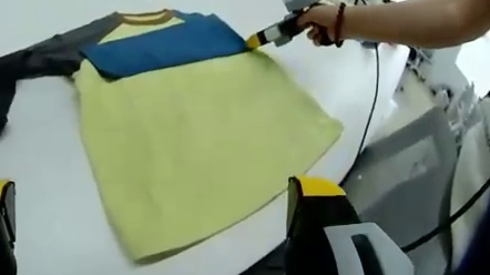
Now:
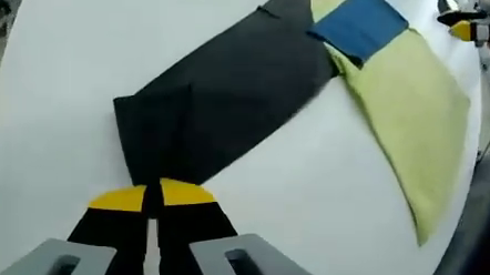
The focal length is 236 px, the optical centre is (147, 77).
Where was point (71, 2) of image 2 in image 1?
[8, 13]
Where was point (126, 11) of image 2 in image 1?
[39, 21]
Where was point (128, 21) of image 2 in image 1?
[38, 27]
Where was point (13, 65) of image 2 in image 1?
out of view
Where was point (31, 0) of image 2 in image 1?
out of view
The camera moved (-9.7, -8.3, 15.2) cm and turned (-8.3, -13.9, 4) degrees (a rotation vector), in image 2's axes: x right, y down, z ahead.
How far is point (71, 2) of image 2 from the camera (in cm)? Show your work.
In image 1: (8, 13)
Lens distortion: too large to triangulate
Depth ≈ 37.8 cm
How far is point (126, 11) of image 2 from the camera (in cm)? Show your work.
In image 1: (39, 21)
Lens distortion: too large to triangulate
Depth ≈ 32.9 cm
